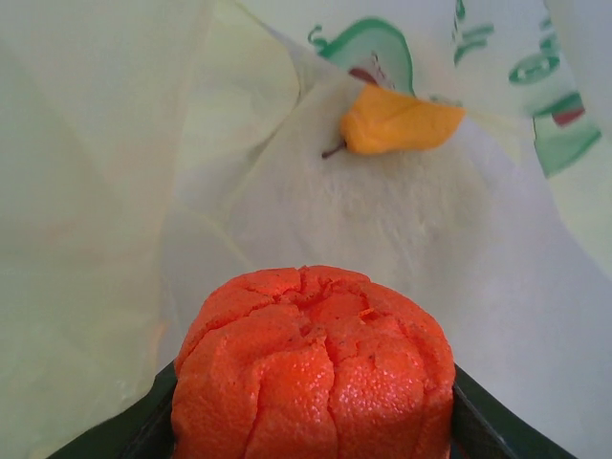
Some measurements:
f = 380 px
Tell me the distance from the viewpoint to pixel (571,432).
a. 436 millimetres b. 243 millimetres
b. 243 millimetres

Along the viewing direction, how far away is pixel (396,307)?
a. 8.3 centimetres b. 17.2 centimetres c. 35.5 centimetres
a. 8.3 centimetres

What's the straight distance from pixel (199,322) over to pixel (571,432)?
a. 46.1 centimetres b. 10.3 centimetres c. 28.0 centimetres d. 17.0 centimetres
c. 28.0 centimetres

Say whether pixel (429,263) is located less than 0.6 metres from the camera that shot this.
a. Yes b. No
a. Yes

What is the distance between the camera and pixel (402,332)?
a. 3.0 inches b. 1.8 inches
a. 3.0 inches

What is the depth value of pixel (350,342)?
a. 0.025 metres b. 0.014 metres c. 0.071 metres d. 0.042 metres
c. 0.071 metres

